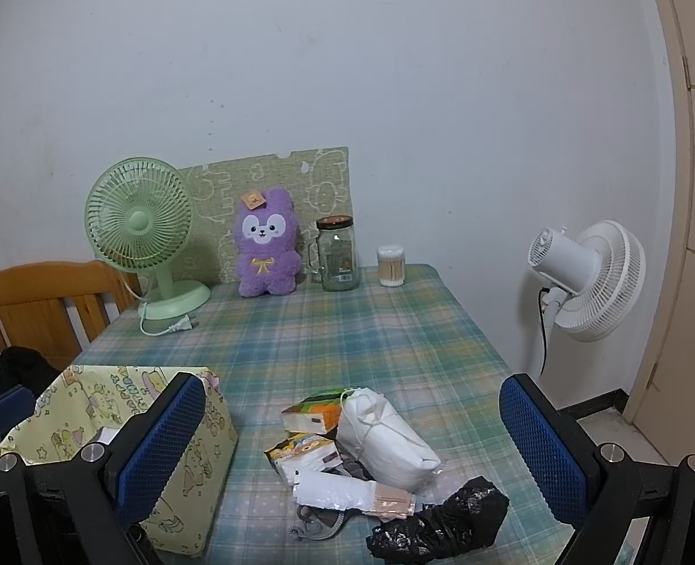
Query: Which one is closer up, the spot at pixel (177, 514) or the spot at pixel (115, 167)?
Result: The spot at pixel (177, 514)
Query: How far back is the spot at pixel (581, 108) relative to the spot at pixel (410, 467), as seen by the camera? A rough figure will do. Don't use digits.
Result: Four hundred sixty-three millimetres
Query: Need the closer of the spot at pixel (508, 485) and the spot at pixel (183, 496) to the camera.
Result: The spot at pixel (183, 496)
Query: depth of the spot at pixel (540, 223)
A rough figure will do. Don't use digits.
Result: Eight hundred three millimetres
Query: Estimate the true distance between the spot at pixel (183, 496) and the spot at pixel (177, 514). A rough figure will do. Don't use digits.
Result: Seventeen millimetres
